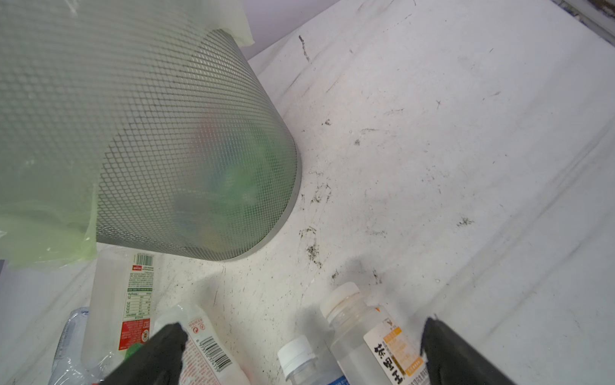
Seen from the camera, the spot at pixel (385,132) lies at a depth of 31.8 centimetres.
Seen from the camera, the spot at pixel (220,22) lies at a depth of 19.3 centimetres.
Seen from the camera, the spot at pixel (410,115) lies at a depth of 31.3 centimetres.
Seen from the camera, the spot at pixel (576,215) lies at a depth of 22.0 centimetres.
